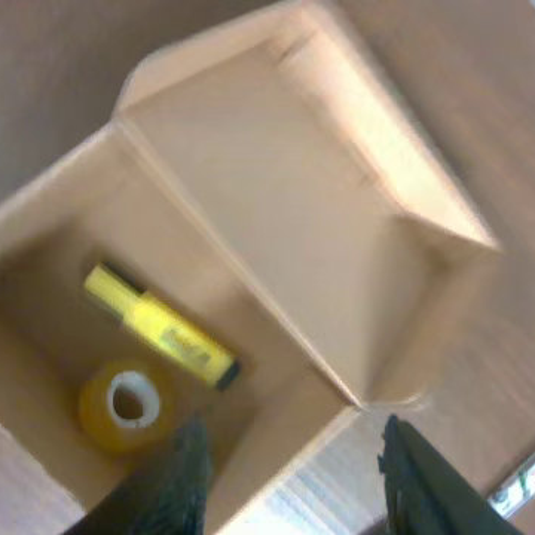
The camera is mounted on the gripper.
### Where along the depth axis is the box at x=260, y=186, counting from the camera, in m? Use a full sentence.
The estimated depth of the box at x=260, y=186 from the camera is 0.268 metres.

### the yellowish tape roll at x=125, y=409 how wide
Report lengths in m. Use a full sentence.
A grasp on the yellowish tape roll at x=125, y=409 requires a jaw opening of about 0.055 metres.

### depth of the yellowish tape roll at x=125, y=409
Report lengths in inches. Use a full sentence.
From the viewpoint of this photo, the yellowish tape roll at x=125, y=409 is 12.1 inches away.

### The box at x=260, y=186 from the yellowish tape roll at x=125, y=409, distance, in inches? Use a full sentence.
Taking depth into account, the box at x=260, y=186 and the yellowish tape roll at x=125, y=409 are 6.6 inches apart.

